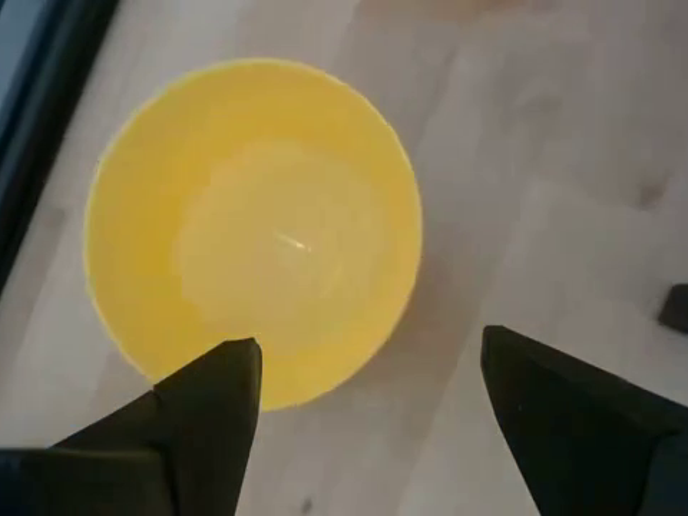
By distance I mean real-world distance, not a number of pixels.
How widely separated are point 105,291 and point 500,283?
15.0 centimetres

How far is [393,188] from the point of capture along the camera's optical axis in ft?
0.537

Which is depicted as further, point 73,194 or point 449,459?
point 73,194

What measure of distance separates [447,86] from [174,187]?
0.121m

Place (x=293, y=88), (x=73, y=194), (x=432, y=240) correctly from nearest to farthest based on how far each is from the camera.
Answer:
(x=293, y=88) < (x=432, y=240) < (x=73, y=194)

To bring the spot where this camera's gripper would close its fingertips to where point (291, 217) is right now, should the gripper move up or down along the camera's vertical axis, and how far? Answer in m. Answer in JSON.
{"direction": "up", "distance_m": 0.038}

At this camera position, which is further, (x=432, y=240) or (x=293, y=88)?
(x=432, y=240)

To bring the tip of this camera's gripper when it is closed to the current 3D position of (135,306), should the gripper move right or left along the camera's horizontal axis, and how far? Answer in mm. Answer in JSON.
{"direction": "left", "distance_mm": 84}

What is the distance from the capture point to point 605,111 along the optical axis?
0.186 m

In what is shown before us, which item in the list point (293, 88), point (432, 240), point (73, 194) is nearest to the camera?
point (293, 88)

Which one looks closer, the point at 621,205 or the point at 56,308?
the point at 621,205

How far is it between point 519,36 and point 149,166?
0.159 metres

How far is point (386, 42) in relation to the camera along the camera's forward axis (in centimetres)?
20.1

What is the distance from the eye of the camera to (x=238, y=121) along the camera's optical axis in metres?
0.183

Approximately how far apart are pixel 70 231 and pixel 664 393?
261 millimetres

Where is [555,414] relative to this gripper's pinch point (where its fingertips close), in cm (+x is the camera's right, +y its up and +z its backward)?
(3.0, -0.6, 3.1)

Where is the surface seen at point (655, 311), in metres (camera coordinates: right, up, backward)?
(0.116, -0.020, -0.177)

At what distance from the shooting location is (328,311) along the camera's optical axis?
19.2cm

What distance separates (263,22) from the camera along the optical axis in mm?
210

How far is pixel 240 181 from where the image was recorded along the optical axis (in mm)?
200

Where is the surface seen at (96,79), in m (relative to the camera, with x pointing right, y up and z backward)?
(-0.121, 0.087, -0.221)

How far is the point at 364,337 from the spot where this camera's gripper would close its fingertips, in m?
0.049

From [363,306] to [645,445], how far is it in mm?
131

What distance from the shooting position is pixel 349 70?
0.203 m

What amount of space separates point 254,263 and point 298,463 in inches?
3.41

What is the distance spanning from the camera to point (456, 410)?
7.27 inches

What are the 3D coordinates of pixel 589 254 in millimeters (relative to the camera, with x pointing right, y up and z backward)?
(94, 1, -182)
